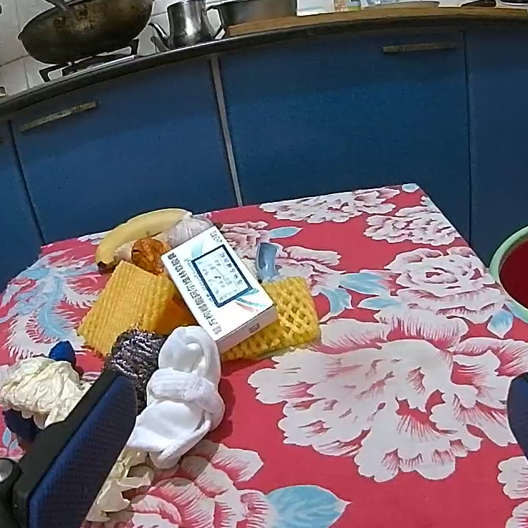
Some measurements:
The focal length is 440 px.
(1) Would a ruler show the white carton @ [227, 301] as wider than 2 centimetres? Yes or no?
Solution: Yes.
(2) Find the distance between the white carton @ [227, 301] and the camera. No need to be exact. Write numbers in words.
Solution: Twenty-nine centimetres.
